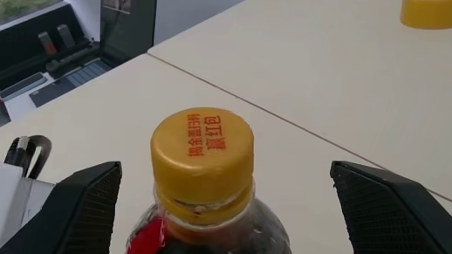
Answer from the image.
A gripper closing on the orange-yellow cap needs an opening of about 26mm.
